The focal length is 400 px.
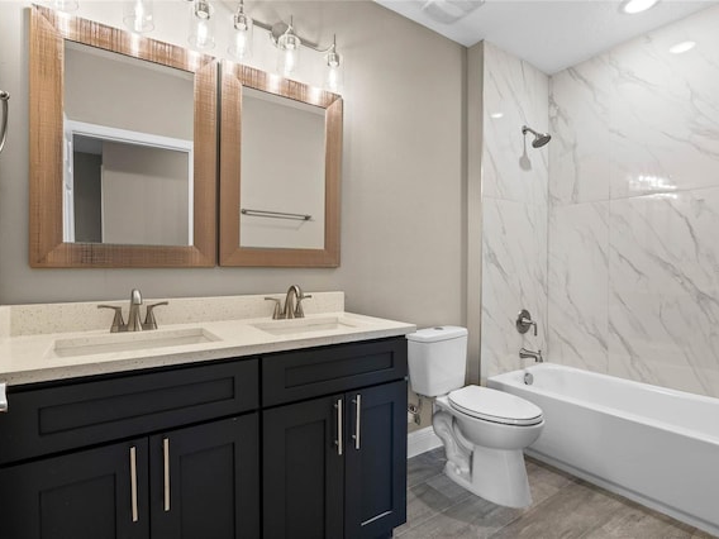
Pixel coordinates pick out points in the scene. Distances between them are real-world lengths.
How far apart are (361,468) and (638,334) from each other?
7.12ft

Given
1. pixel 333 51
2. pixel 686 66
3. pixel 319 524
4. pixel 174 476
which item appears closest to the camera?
pixel 174 476

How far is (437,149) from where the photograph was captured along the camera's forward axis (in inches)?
102

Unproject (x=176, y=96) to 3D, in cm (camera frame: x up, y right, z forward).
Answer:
(73, -77, 166)

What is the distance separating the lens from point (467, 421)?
200 centimetres

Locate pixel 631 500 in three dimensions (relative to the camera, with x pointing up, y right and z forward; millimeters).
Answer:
(-1155, 1356, 1990)

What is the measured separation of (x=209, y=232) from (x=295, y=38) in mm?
1021

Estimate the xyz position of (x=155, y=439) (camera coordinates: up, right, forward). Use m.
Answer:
(-0.48, -0.57, 1.10)

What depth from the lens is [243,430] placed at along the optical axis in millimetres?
1249

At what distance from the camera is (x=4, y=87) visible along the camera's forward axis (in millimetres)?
1350

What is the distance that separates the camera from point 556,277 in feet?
10.1

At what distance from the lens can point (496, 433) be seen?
191 centimetres

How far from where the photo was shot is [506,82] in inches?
110

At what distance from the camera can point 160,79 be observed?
5.35ft

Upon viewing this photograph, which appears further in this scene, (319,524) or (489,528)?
(489,528)

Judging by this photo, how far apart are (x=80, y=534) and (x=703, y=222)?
3197mm

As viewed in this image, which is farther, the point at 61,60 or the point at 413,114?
the point at 413,114

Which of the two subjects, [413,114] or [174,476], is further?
[413,114]

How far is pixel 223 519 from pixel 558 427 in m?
1.88

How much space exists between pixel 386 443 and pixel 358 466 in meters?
0.15

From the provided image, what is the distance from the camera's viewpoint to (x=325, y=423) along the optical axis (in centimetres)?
143

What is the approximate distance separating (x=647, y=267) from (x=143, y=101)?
2.99m

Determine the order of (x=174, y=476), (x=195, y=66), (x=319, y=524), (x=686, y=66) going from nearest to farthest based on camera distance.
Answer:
(x=174, y=476) < (x=319, y=524) < (x=195, y=66) < (x=686, y=66)
